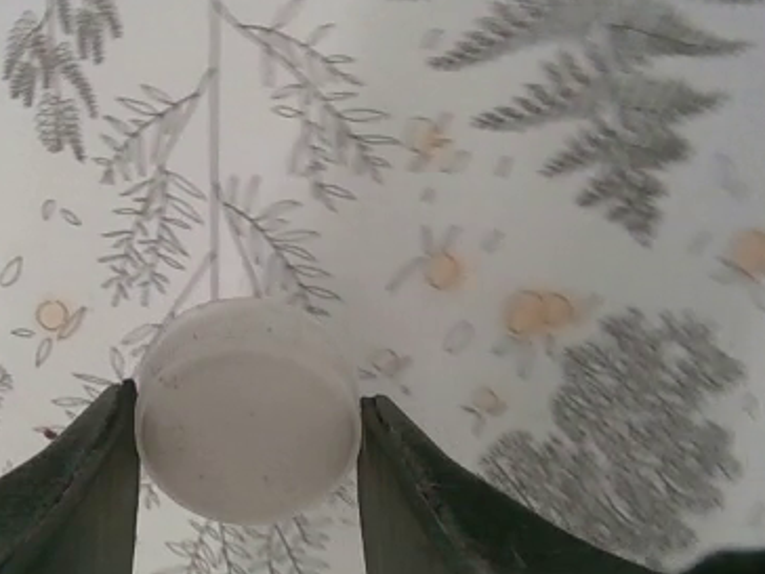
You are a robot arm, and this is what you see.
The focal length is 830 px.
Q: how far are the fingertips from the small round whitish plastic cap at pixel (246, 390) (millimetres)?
16
